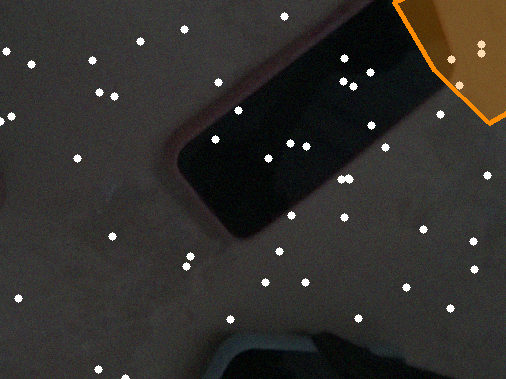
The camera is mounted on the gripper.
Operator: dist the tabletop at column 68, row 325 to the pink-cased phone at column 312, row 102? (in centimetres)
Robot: 16.4 cm.
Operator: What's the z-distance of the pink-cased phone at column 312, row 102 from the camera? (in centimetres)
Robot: 26.1 cm.
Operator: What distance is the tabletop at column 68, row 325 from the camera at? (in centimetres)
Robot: 27.6 cm.
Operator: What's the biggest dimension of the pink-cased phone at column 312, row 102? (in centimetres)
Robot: 15.1 cm.
